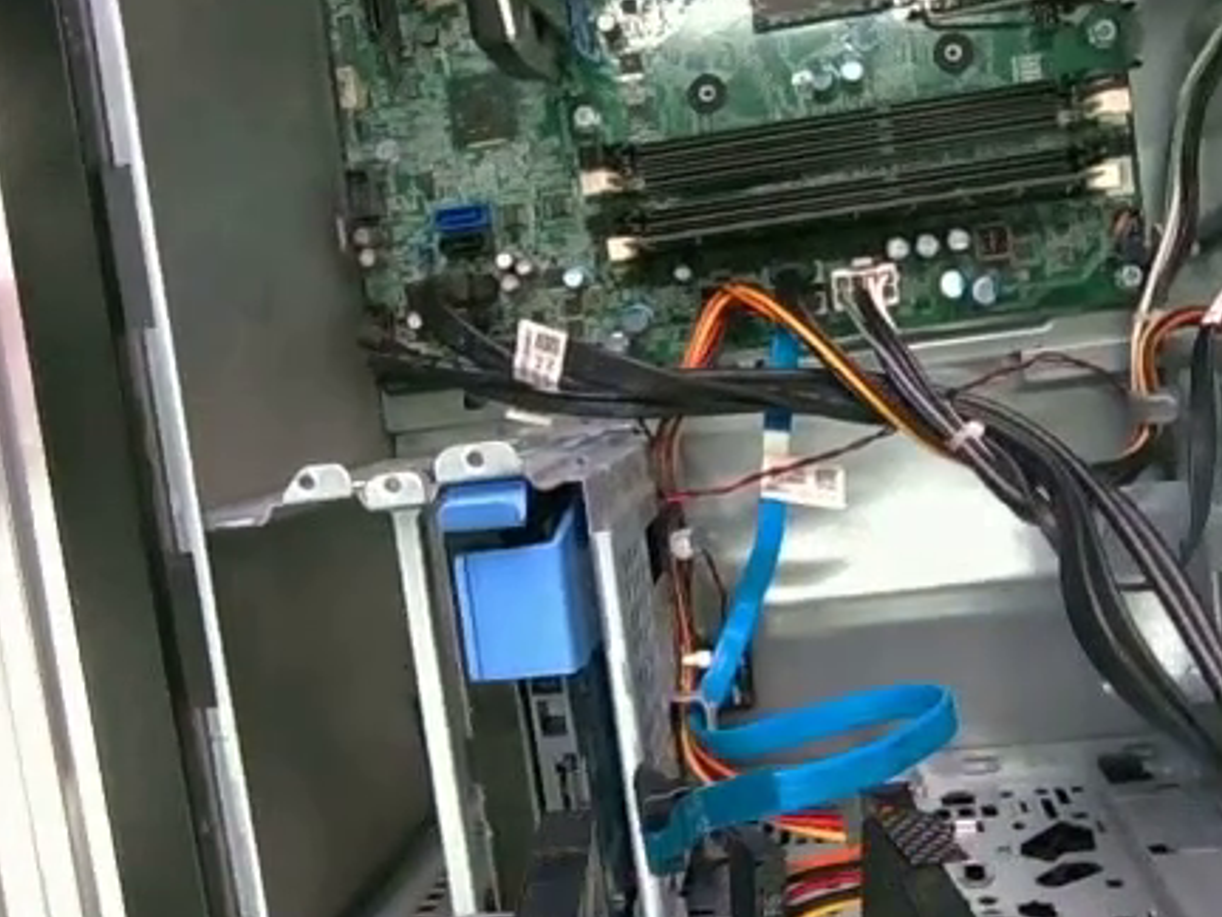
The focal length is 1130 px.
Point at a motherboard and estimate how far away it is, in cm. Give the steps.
Position in the image: (697, 9)
Edges: (332, 46), (1132, 46)
Apparent span = 1132 - 332 = 800 px
Physical span: about 25.0 cm
Depth = focal length * physical span / apparent span = 1130 * 25.0 / 800 = 35.3 cm
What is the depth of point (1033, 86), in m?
0.329
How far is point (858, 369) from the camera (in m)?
0.298
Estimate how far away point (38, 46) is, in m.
0.212
